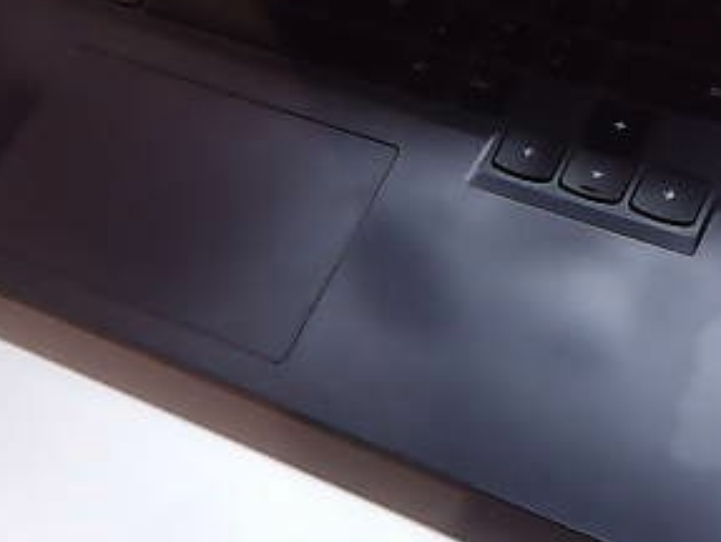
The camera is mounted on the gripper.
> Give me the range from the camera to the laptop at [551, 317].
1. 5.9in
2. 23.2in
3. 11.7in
3
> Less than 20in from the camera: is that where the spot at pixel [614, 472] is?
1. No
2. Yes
2
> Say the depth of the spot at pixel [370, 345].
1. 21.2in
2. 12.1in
2
